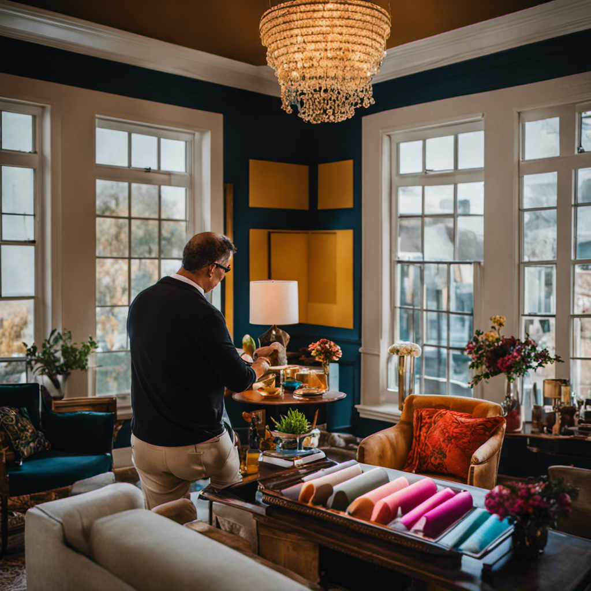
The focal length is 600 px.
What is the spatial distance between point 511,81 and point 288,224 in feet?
7.65

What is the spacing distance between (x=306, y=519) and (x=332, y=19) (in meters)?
2.31

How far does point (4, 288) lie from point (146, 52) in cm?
210

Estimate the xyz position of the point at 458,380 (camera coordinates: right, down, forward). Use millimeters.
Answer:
(1306, 677, 4836)

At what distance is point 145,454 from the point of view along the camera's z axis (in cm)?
244

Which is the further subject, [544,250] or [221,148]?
[221,148]

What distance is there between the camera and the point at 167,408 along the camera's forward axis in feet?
7.80

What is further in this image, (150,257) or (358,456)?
(150,257)

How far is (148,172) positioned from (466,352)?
115 inches

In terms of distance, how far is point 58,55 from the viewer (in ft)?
14.3

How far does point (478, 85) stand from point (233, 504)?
365cm

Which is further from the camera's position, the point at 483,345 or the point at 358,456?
the point at 483,345

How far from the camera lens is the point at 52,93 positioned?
4.36 m

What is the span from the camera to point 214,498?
2453 mm

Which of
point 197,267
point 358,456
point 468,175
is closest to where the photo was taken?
point 197,267

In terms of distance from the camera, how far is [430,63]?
4785 millimetres

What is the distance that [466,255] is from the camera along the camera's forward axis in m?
4.81

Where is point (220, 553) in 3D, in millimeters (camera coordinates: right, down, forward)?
(-168, 576, 1351)

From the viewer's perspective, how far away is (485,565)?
1774mm

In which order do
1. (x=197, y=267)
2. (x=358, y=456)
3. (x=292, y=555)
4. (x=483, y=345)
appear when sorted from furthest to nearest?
(x=483, y=345), (x=358, y=456), (x=197, y=267), (x=292, y=555)

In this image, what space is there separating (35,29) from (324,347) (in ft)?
9.79

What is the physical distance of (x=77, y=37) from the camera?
14.4 ft

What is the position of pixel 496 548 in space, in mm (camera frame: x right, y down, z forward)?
(628, 791, 1892)
